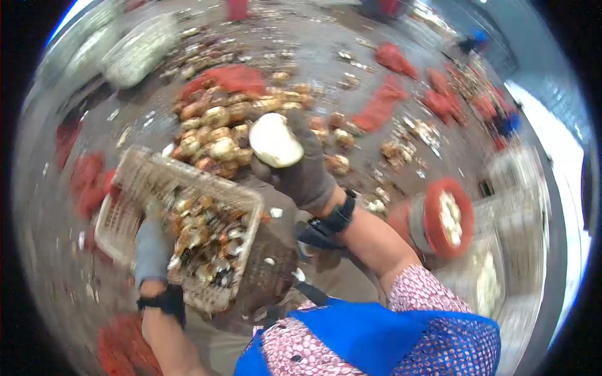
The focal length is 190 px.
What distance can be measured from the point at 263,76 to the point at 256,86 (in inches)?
7.03

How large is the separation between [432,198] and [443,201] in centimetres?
10.3

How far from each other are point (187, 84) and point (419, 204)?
130.4 cm

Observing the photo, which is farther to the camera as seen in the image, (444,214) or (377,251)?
(444,214)

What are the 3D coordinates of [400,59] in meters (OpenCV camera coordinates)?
(0.866, -1.152, 1.271)

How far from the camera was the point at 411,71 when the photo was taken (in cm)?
129.1

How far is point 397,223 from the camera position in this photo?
2.470ft

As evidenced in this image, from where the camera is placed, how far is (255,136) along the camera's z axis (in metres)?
0.220

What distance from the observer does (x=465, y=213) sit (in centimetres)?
65.1

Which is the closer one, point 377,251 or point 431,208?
point 377,251

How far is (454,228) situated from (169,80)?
1.694 m

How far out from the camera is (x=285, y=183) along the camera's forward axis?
27.2 centimetres

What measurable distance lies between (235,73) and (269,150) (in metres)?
0.932

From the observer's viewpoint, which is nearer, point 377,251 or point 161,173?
point 377,251

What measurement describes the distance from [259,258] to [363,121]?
0.895 m

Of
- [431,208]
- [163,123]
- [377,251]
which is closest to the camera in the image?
[377,251]

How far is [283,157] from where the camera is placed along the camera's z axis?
22.8 centimetres

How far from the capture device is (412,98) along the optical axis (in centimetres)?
124.6

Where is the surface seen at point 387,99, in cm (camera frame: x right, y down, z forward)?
(59.7, -62.4, 116.2)

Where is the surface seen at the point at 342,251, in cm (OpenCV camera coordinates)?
(7.6, 12.5, 35.8)

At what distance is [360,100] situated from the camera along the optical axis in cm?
108.6

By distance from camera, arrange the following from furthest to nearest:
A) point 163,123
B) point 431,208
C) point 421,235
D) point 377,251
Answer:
point 163,123 → point 421,235 → point 431,208 → point 377,251

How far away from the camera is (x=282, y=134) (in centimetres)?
22.1
